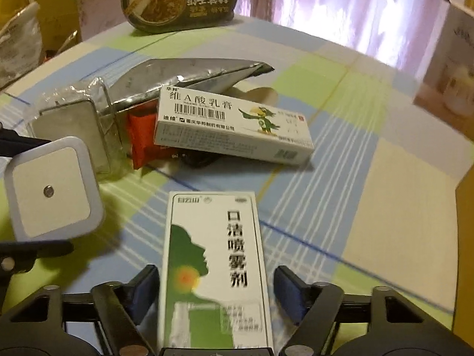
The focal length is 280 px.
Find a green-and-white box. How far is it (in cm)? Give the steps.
Pixel: (215, 263)
Endpoints: (161, 270), (265, 270)
Span in pixels = 265 − 161 = 104 px
Actual span ≈ 4.9 cm
Distance = focal length × actual span ÷ span in pixels = 280 × 4.9 ÷ 104 = 13.2 cm
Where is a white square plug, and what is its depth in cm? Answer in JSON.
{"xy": [53, 187], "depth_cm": 15.2}
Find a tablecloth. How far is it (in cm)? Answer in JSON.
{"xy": [367, 206], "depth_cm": 20.9}
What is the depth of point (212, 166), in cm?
22.9
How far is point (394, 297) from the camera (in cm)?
7.4
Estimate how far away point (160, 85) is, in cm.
21.7
